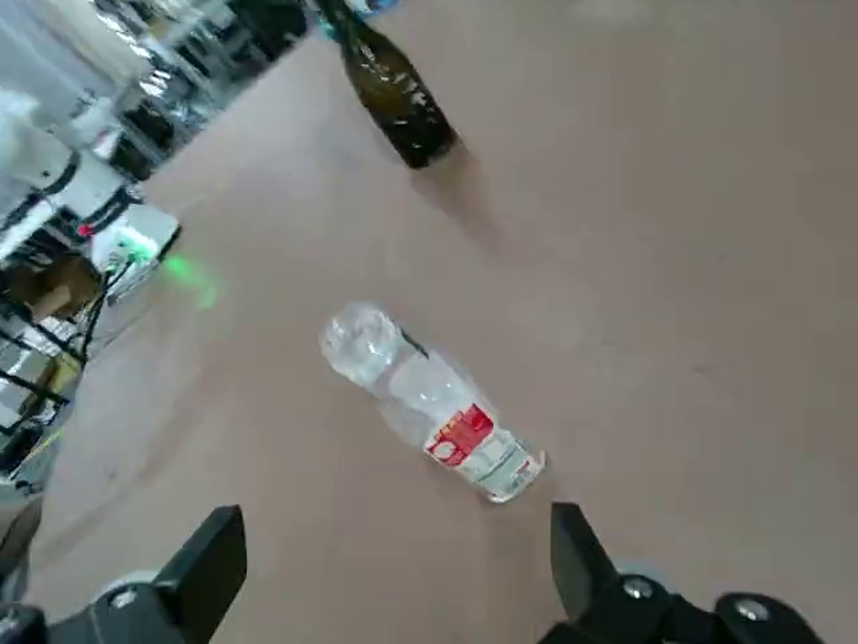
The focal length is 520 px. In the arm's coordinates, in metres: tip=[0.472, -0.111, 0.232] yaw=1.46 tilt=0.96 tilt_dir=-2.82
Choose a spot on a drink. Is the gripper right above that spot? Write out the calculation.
Drink: pixel (431, 403)
Going straight down, the gripper lands at: (621, 636)
Gap right in the image ~ -0.046 m
Gap up in the image ~ 0.102 m
Image right, in the arm's axes = (cos(yaw), sin(yaw)) = (cos(1.46), sin(1.46)) = (0.111, 0.994)
Image up, in the arm's axes = (-sin(yaw), cos(yaw)) = (-0.994, 0.111)
Move = gap right * image right + gap up * image up = -0.046 * (0.111, 0.994) + 0.102 * (-0.994, 0.111) = (-0.106, -0.034) m
New position = tip + move = (0.472, -0.111) + (-0.106, -0.034) = (0.366, -0.145) m
Distance to move = sqrt((-0.106)**2 + (-0.034)**2) = 0.111 m
Lined up (within 0.02 m)? 0.111 >= 0.02, so no
